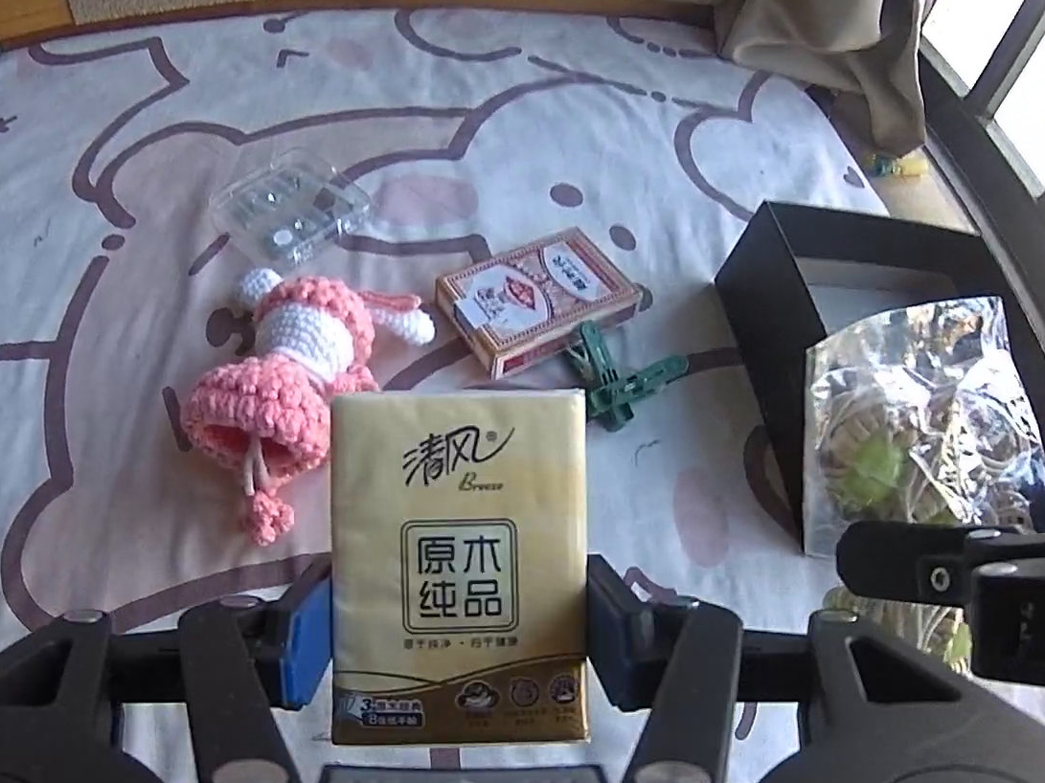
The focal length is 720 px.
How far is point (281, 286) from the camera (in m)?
0.31
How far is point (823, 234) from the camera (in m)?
0.37
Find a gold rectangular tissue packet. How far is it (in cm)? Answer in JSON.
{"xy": [454, 494], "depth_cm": 13.6}
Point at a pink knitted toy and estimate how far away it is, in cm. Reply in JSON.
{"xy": [258, 416], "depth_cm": 26.0}
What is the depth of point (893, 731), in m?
0.06
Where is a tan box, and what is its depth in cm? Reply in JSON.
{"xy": [523, 304], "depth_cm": 34.8}
